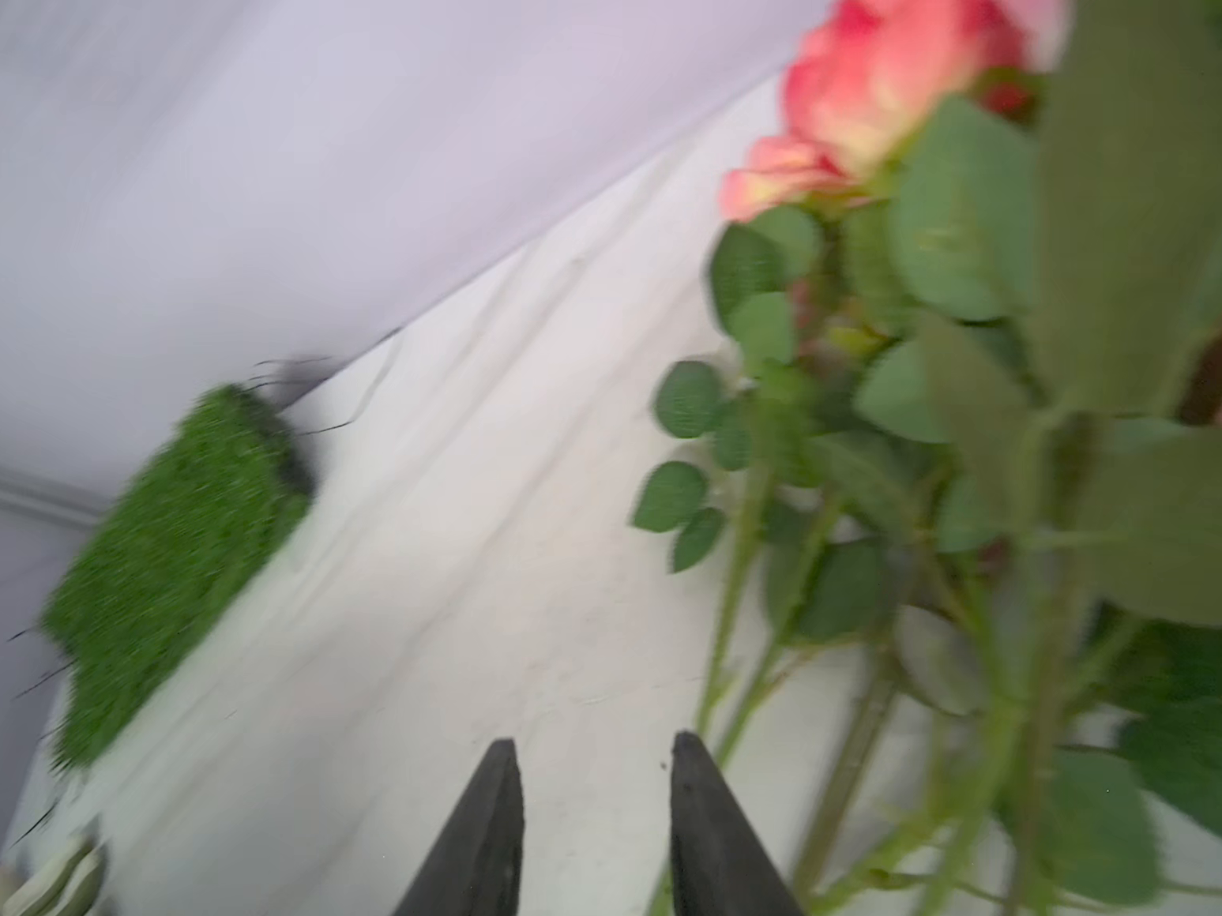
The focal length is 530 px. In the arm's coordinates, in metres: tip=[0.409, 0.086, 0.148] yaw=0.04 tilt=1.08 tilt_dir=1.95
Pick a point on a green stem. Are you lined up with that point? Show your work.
Green stem: pixel (874, 708)
Spot straight below the gripper: (785, 780)
Offset right in the picture ≈ 0.035 m
Offset up in the picture ≈ 0.021 m
Picture right, in the arm's axes = (cos(yaw), sin(yaw)) = (cos(0.04), sin(0.04)) = (0.999, 0.040)
Picture up, in the arm's axes = (-sin(yaw), cos(yaw)) = (-0.040, 0.999)
Move = offset right × picture right + offset up × picture up = 0.035 × (0.999, 0.040) + 0.021 × (-0.040, 0.999) = (0.034, 0.022) m
Target = tip + move = (0.409, 0.086) + (0.034, 0.022) = (0.443, 0.108) m
Distance to move = √(0.034² + 0.022²) = 0.040 m
Lined up (within 0.02 m)? 0.040 ≥ 0.02, so no
